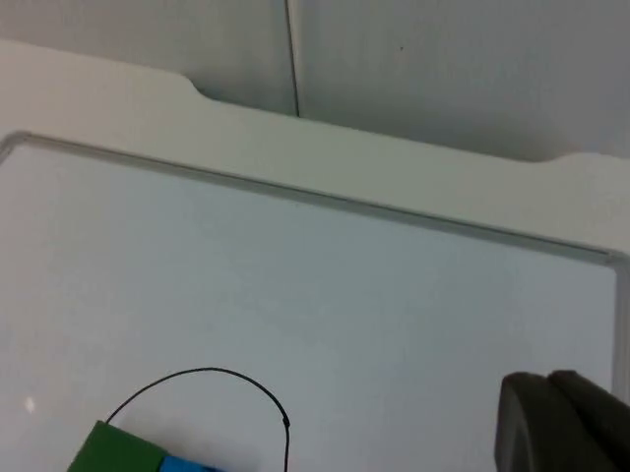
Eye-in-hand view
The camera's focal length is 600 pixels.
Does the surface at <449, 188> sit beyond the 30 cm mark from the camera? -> yep
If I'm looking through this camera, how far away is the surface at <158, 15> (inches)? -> 24.3 in
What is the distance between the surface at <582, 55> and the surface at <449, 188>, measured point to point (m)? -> 0.152 m
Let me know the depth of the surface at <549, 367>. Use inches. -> 17.4 in
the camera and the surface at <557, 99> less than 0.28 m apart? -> nope
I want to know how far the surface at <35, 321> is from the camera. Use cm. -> 49.0 cm
